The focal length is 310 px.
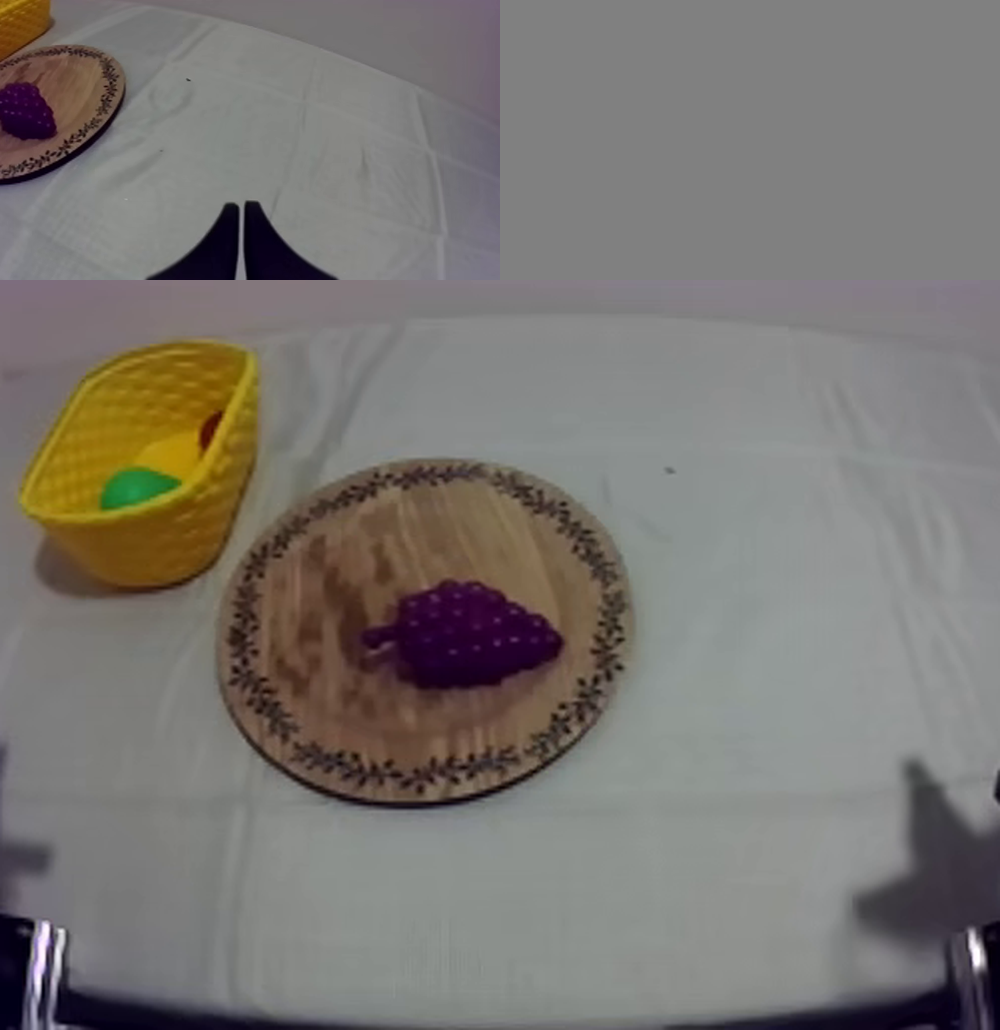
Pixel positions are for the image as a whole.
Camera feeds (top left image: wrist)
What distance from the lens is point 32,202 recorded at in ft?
0.794

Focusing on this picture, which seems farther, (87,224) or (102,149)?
(102,149)

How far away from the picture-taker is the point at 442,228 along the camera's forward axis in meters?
0.327

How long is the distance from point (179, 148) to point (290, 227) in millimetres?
148

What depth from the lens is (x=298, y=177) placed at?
0.343 m

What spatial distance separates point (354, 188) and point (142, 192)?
238 millimetres

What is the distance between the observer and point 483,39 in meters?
0.490

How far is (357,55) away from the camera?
577 millimetres

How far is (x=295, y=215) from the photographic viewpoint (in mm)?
307

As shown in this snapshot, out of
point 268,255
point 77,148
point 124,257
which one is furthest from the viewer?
point 77,148

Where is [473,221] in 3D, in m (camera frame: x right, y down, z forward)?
(0.324, 0.118, 0.343)

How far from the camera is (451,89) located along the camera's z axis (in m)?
0.567

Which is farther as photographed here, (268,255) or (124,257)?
(124,257)

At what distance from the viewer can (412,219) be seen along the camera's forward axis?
1.080 ft

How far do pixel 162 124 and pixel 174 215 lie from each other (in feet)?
0.406

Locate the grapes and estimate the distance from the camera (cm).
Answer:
(22,110), 26.9 cm

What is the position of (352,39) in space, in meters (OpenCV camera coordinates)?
(0.204, -0.202, 0.563)

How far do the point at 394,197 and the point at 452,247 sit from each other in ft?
0.351
